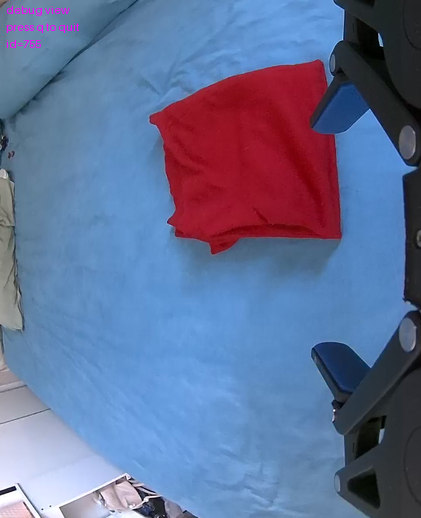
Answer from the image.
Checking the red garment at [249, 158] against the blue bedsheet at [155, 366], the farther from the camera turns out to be the blue bedsheet.
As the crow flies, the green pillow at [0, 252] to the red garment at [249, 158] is 117cm.
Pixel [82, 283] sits 76cm from the camera.
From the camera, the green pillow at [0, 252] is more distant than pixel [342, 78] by 104cm.
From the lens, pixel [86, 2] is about 51cm away.
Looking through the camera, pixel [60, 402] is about 97cm away.
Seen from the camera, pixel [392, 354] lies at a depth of 6cm.
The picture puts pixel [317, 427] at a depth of 38cm.
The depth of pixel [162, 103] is 53cm.
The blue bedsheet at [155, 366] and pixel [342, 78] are 60cm apart.
